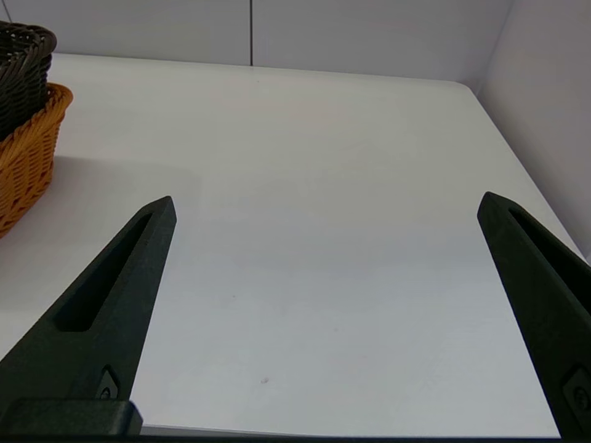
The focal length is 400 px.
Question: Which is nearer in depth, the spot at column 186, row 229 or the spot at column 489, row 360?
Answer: spot at column 489, row 360

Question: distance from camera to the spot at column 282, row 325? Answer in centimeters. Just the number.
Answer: 30.3

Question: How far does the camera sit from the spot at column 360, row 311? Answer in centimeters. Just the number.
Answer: 31.9

